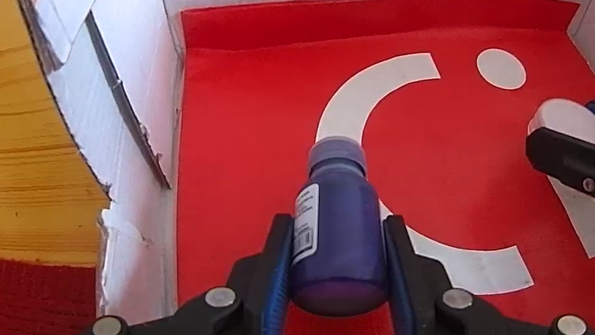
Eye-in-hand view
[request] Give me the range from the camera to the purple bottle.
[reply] 9.6cm.
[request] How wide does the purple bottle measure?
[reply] 2.5cm.
